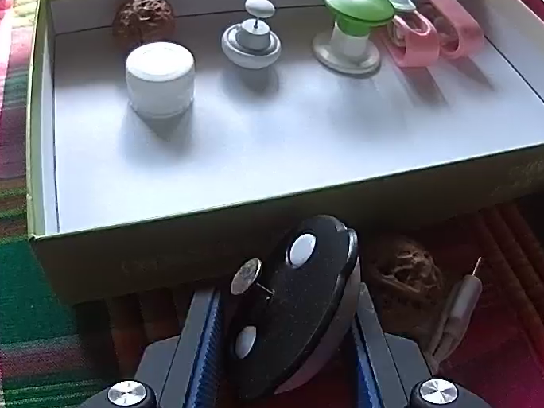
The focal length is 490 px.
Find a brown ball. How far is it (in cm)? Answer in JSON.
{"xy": [145, 19], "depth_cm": 19.7}
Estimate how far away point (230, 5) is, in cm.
24.0
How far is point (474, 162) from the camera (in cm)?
14.8
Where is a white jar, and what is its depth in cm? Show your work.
Position in the image: (158, 69)
Edge pixels: (126, 80), (193, 80)
Span in pixels = 193 - 126 = 67 px
Real span: about 2.6 cm
Distance from the camera = focal length * real span / span in pixels = 490 * 2.6 / 67 = 19.0 cm
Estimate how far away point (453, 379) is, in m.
0.137
